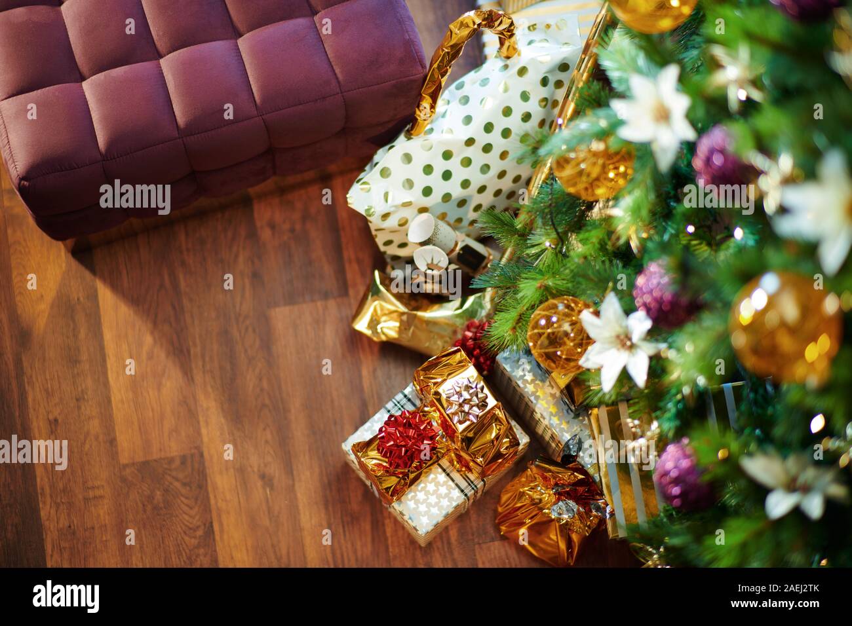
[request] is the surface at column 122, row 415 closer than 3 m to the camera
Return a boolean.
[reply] true
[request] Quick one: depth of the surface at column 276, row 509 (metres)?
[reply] I'd estimate 1.50 m.
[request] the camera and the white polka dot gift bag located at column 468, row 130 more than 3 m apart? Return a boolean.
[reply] false
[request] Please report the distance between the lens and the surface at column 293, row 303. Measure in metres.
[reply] Around 1.56 m.
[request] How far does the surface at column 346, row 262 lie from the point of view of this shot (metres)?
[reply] Looks like 1.58 m.
